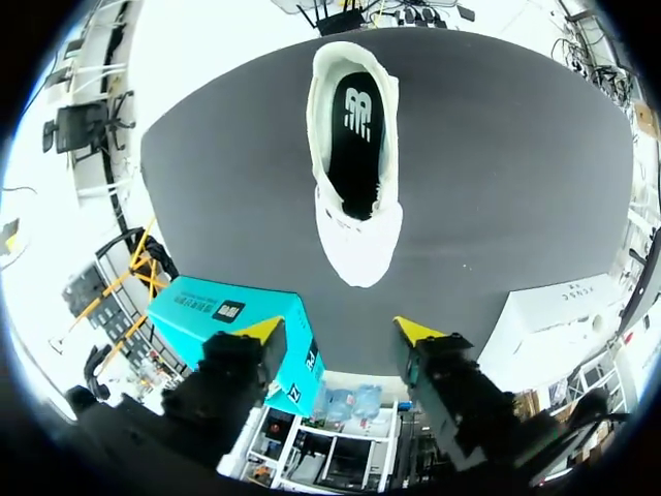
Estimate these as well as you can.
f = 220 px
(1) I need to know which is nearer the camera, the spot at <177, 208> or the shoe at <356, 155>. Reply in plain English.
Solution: Of the spot at <177, 208> and the shoe at <356, 155>, the one in front from the camera's view is the shoe at <356, 155>.
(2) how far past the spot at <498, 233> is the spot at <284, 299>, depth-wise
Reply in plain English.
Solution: From the camera, the spot at <284, 299> is more distant than the spot at <498, 233> by 129 millimetres.
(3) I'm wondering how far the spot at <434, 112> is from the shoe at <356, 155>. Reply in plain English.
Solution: The 3D distance between the shoe at <356, 155> and the spot at <434, 112> comes to 119 millimetres.
